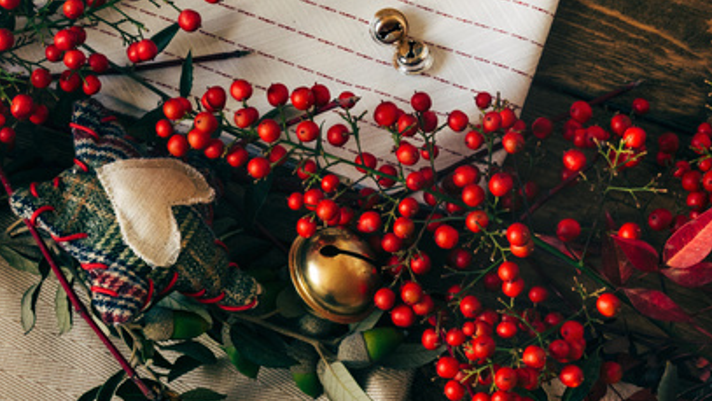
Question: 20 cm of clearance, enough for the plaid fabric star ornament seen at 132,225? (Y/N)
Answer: Y

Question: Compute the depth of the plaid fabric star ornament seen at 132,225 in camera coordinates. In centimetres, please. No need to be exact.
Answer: 51 cm

